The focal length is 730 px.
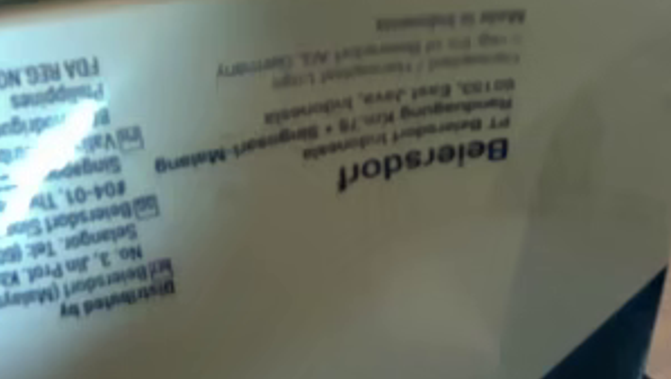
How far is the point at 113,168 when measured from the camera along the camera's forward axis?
2.31 inches

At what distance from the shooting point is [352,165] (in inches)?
2.48

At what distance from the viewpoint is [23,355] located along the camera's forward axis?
6.7 centimetres

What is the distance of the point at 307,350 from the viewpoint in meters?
0.073

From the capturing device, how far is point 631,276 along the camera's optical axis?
0.074 metres

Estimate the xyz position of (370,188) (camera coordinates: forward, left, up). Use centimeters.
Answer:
(6.5, -0.3, 0.0)

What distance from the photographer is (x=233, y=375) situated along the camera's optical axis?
73 mm

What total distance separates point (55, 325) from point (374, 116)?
0.034m

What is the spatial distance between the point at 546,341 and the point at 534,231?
14 millimetres

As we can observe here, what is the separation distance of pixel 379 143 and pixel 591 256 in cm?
2.5

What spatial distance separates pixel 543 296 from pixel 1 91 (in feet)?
0.174

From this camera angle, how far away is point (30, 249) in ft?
0.201

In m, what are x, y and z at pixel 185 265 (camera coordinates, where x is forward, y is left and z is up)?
(0.065, 0.013, -0.007)

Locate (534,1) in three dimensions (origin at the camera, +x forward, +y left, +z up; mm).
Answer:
(57, -16, 15)

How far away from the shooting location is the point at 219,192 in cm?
6.2

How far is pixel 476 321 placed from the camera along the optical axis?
0.075m

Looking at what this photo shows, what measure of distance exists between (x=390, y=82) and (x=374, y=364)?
0.031 m
